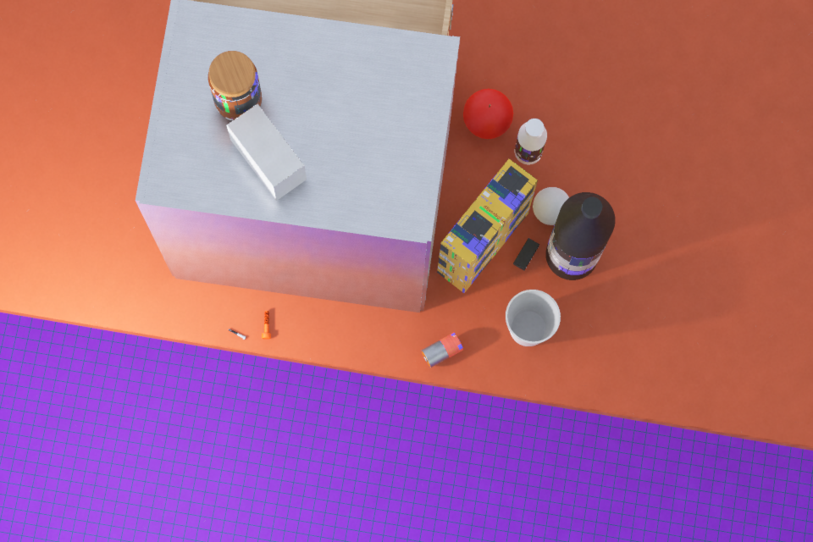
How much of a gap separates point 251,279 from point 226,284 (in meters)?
0.081

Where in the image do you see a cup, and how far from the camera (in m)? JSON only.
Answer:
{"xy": [532, 317], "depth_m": 3.094}

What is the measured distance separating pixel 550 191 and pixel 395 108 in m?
0.496

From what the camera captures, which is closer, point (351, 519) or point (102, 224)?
point (102, 224)

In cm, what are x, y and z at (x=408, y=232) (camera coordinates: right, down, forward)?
(0.3, -5.4, 263.1)

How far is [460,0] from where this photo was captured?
3.220 meters

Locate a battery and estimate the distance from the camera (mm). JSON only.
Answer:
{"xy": [442, 350], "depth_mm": 3050}

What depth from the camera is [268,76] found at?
8.792ft

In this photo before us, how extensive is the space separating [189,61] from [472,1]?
2.308 feet

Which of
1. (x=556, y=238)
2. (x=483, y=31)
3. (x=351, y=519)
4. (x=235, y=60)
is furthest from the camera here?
(x=351, y=519)

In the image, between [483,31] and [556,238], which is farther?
[483,31]

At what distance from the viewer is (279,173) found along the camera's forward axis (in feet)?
8.442

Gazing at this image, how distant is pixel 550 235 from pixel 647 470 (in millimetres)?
818

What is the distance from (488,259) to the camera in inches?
121.08

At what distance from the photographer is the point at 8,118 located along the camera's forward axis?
3.163 meters

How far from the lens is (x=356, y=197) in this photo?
2641 millimetres

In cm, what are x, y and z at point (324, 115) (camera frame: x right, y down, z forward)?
(-11.6, -22.1, 266.8)

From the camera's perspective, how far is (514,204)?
2.923 meters

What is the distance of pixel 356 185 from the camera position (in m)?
2.645
